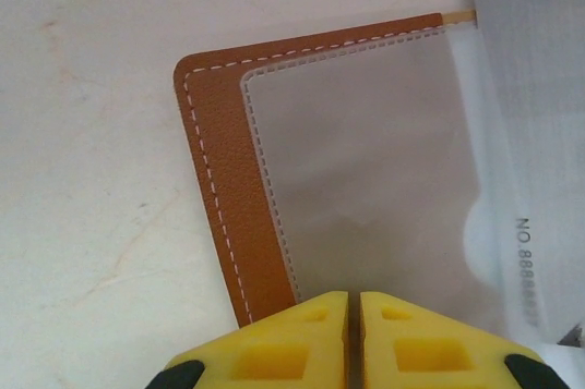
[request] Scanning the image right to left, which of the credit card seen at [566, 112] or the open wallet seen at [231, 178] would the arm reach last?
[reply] the open wallet
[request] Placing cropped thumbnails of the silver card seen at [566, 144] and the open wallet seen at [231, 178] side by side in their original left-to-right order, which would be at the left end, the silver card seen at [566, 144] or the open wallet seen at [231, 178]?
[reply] the open wallet
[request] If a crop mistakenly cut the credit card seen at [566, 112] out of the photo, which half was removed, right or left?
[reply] right
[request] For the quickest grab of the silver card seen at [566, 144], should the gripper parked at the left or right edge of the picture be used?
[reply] right
